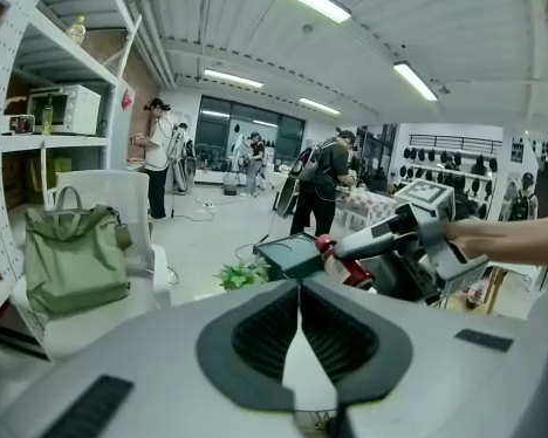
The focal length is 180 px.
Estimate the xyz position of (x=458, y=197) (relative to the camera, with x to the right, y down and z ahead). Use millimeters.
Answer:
(3030, -261, 1998)

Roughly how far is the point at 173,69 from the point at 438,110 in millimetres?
5951

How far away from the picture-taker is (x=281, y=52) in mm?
2194

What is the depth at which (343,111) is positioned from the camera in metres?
4.013

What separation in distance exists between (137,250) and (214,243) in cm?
129.0

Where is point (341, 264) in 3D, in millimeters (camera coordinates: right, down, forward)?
(84, 59, 214)

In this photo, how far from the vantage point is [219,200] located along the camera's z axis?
11.218 feet

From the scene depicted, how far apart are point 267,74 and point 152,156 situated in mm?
2609

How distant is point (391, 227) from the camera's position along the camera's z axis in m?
0.201

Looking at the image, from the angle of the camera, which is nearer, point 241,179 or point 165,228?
point 165,228

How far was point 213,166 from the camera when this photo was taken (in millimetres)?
4437

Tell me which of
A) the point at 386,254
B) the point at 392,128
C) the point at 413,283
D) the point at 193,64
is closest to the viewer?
the point at 413,283

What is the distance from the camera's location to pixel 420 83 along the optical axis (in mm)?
1514

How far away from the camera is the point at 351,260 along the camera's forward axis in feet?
0.704

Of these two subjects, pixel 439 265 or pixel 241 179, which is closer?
pixel 439 265

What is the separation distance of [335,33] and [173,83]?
11.762 feet

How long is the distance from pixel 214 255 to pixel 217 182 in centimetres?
308.2

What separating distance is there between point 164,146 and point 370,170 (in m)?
4.691

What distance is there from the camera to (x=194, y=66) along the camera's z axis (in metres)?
2.835

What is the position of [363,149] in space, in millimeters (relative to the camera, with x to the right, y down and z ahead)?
(2437, -1886, 4190)

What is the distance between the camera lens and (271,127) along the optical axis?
4.423m

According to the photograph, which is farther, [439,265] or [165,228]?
[165,228]

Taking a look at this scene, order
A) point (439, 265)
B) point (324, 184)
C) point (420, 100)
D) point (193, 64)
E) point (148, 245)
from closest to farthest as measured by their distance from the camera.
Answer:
1. point (439, 265)
2. point (148, 245)
3. point (324, 184)
4. point (420, 100)
5. point (193, 64)
